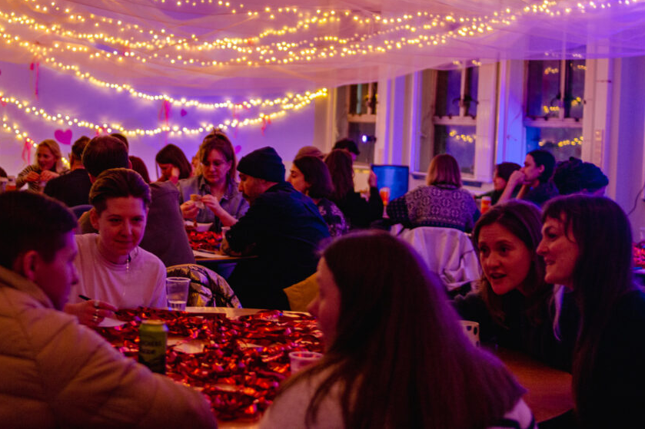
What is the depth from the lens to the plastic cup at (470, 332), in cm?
217.4
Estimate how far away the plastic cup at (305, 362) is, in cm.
198.4
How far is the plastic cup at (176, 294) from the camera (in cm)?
284.4
